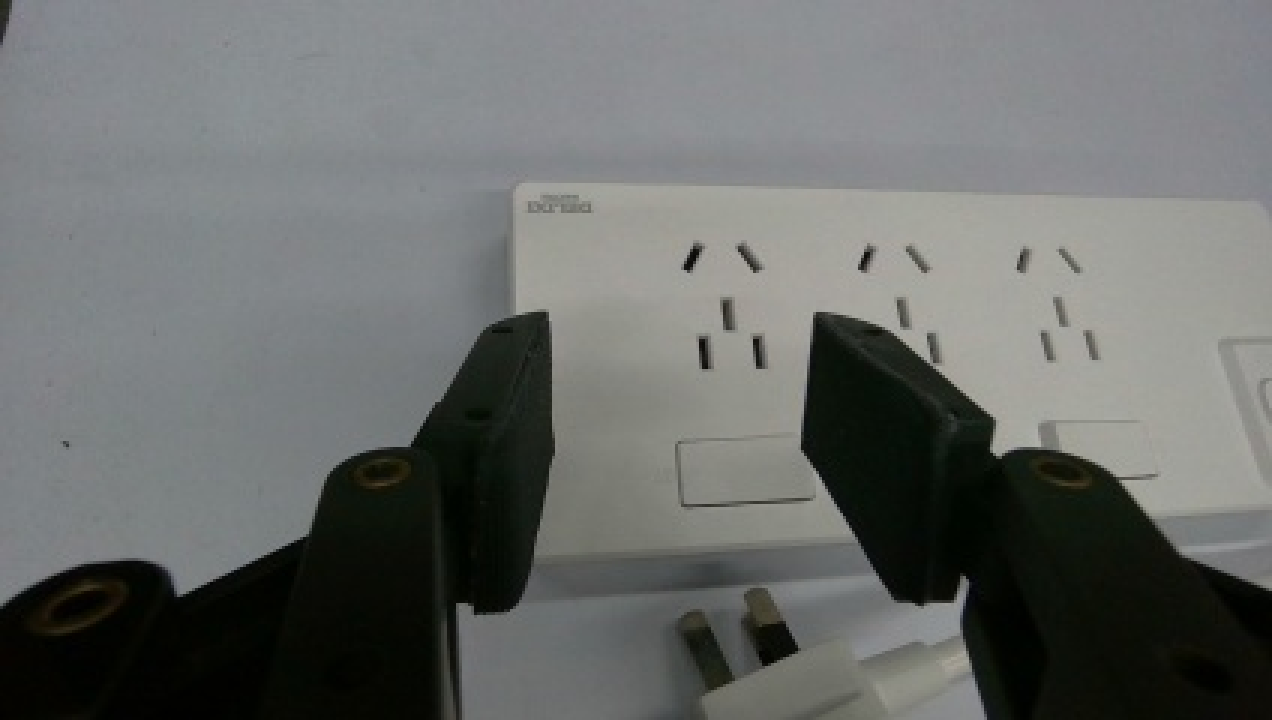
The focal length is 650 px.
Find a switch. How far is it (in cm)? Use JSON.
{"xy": [739, 472], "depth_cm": 13.6}
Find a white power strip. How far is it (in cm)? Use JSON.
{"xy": [1084, 304], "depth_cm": 16.2}
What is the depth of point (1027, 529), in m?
0.065
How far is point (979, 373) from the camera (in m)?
0.152
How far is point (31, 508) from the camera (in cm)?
13.6
